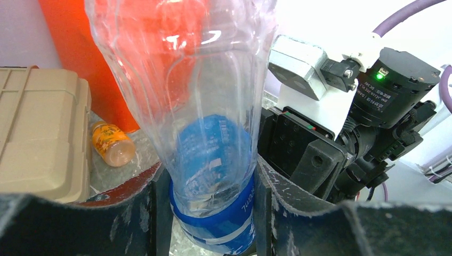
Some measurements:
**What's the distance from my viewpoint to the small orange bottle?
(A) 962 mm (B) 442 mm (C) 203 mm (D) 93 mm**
B

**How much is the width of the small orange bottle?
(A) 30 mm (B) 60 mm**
B

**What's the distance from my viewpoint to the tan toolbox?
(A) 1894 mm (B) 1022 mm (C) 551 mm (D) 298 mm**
D

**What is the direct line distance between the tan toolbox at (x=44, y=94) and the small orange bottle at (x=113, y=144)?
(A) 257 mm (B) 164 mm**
B

